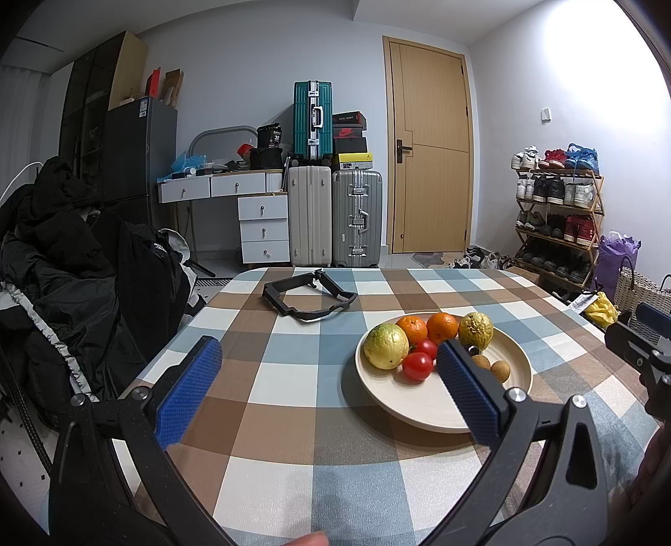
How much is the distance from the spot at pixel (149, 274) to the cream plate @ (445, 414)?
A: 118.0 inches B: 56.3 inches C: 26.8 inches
C: 26.8 inches

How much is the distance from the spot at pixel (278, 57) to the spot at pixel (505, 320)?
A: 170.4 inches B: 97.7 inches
B: 97.7 inches

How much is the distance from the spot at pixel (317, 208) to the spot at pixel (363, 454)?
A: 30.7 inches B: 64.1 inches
B: 64.1 inches

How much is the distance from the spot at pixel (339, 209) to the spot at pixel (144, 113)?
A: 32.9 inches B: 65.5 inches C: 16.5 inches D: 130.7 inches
B: 65.5 inches

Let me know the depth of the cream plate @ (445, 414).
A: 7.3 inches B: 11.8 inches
A: 7.3 inches

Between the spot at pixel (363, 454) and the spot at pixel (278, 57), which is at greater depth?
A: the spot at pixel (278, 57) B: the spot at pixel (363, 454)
A: the spot at pixel (278, 57)

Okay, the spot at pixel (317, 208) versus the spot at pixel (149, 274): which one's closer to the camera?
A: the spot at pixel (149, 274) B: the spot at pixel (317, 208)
A: the spot at pixel (149, 274)

